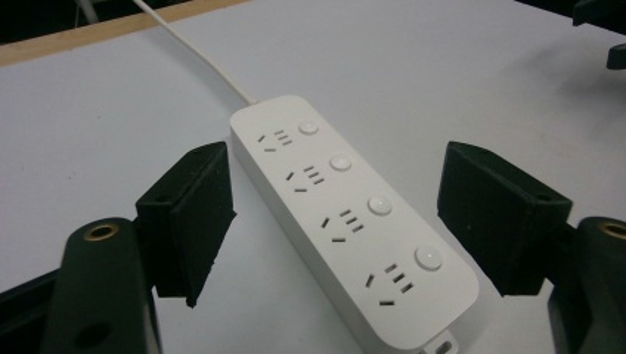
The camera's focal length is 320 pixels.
In this picture, how far from the camera is pixel (x=253, y=339)? Tell me briefly.
Answer: Close to 17.2 cm.
Between pixel (x=316, y=18) and pixel (x=331, y=280), how far is it? Tell me briefly.
Answer: Roughly 39.2 cm in a straight line.
Pixel (x=352, y=114) — depth? Tell me briefly.
Answer: That's 30.7 cm.
Pixel (x=412, y=118) and pixel (x=155, y=37): which one is nearer to the camera? Tell me briefly.
Answer: That's pixel (x=412, y=118).
Farther one, pixel (x=316, y=18) or pixel (x=163, y=148)? Tell me briefly.
Answer: Pixel (x=316, y=18) is further away.
How far apart, point to point, are pixel (x=155, y=37) and pixel (x=352, y=114)? Tell me briefly.
Answer: Around 27.2 cm.
What depth would a depth sensor at the camera report for pixel (x=331, y=280)? Tell me briefly.
Answer: Close to 17.4 cm.
What is the direct line distance between pixel (x=253, y=339) and pixel (x=412, y=118)? Tell me briefly.
Answer: About 23.5 cm.
